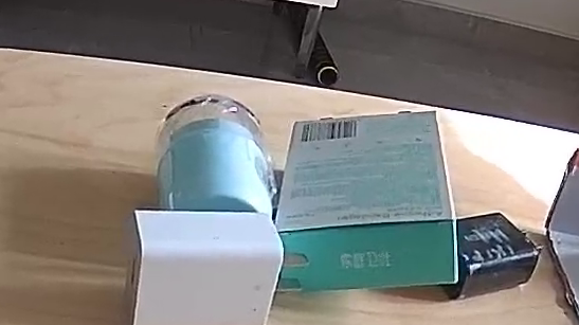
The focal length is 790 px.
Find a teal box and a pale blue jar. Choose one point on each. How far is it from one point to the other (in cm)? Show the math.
Teal box: pixel (368, 201), depth ≈ 30.4 cm
Pale blue jar: pixel (215, 154), depth ≈ 30.5 cm
Difference across the image ≈ 6.2 cm
Depth difference = 30.5 - 30.4 = 0.1 cm
Straight-line distance = √(difference across the image² + depth difference²) = √(6.2² + 0.1²) = 6.2 cm
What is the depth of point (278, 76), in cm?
137.2
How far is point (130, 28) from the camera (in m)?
1.423
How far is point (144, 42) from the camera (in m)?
1.383
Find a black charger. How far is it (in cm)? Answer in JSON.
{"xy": [495, 254], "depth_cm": 32.7}
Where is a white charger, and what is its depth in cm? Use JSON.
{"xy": [204, 270], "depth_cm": 26.6}
